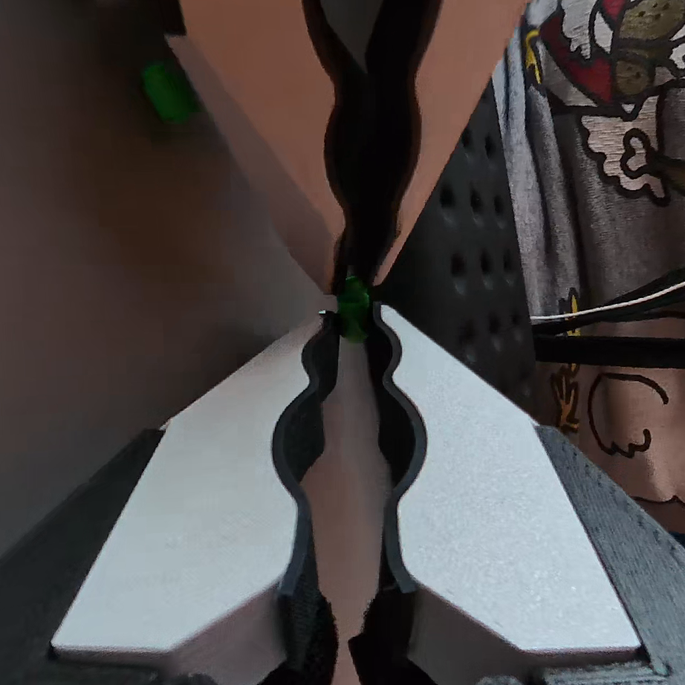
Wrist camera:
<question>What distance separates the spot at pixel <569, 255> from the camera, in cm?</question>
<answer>Around 28.7 centimeters.</answer>
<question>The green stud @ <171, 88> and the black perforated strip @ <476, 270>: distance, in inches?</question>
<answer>Approximately 4.3 inches.</answer>
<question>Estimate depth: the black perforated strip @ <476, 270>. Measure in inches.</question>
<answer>It's roughly 7.6 inches from the lens.</answer>
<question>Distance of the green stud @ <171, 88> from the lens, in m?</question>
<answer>Roughly 0.120 meters.</answer>
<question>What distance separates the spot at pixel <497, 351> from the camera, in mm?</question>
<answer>I'd say 201 millimeters.</answer>
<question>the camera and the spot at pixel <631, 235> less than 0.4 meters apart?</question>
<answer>Yep</answer>
